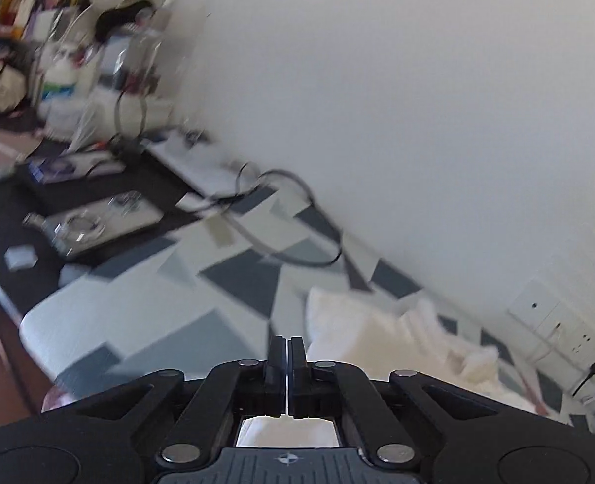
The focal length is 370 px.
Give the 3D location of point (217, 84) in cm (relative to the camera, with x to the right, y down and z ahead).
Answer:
(-18.0, -36.1, 77.2)

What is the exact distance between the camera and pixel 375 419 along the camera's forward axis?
0.070 m

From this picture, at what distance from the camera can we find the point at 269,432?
30.2cm

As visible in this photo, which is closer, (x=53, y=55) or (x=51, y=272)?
(x=51, y=272)

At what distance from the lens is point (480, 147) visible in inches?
24.17

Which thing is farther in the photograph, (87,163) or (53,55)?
(53,55)

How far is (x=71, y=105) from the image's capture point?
0.613 m

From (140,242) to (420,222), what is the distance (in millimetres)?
514

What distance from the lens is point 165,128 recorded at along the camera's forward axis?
2.483ft

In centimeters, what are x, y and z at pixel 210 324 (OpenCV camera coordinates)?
(-9.8, 9.2, 39.8)

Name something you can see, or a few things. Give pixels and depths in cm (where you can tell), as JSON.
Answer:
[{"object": "garment", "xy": [384, 334], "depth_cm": 49.6}, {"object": "phone", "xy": [98, 225], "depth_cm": 42.2}, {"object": "black cable", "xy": [313, 264]}]

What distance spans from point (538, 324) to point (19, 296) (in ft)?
2.940

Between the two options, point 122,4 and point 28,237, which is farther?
point 122,4

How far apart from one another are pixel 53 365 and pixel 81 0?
909 millimetres

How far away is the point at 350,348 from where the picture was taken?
44.3 centimetres

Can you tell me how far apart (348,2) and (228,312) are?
0.624m

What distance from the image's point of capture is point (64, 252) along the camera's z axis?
36.9cm

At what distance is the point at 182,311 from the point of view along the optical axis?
1.295 ft
